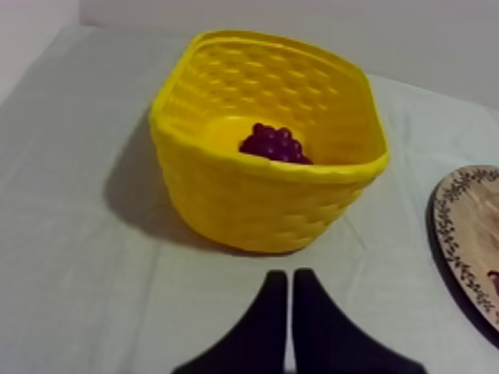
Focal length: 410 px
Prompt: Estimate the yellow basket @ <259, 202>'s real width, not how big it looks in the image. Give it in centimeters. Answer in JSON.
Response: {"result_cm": 18.1}

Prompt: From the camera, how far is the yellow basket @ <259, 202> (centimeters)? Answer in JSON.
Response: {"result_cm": 29.8}

